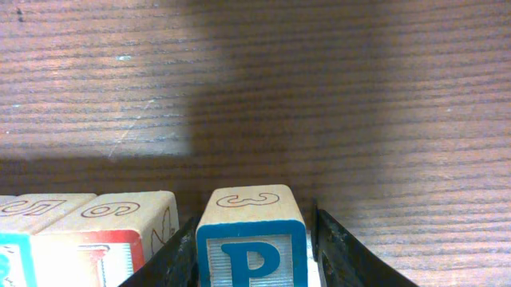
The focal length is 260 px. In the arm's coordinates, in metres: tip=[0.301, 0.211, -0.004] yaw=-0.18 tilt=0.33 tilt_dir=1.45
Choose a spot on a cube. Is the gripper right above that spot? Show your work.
Cube: at (251, 228)
Where the gripper would land: (252, 237)
Error right in the image ~ 0.000 m
Error up in the image ~ 0.013 m
Image right, in the arm's axes = (cos(yaw), sin(yaw)) = (cos(-0.18), sin(-0.18)) = (0.984, -0.179)
Image up, in the arm's axes = (-sin(yaw), cos(yaw)) = (0.179, 0.984)
Move = error right * image right + error up * image up = 0.000 * (0.984, -0.179) + 0.013 * (0.179, 0.984) = (0.002, 0.013) m
New position = tip + move = (0.301, 0.211) + (0.002, 0.013) = (0.303, 0.224) m
Distance to move = sqrt(0.002**2 + 0.013**2) = 0.013 m
Lined up (within 0.02 m)? 0.013 < 0.02, so yes
